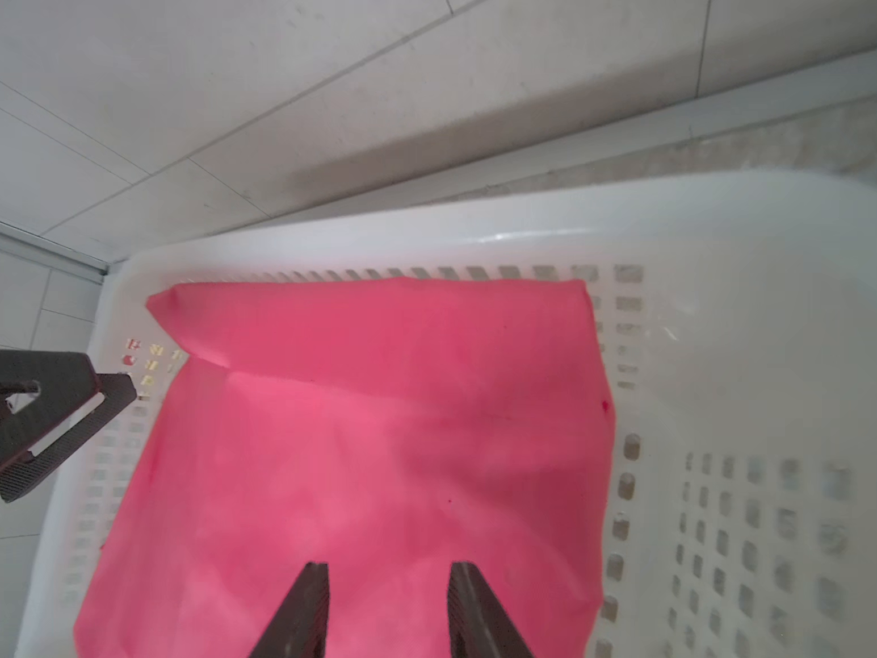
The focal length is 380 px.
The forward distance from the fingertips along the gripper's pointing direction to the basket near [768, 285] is 17 millimeters.
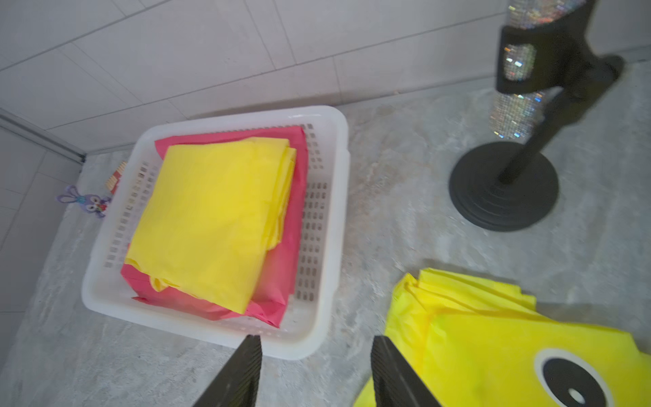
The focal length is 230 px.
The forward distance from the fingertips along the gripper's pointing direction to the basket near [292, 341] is 81 millimeters.
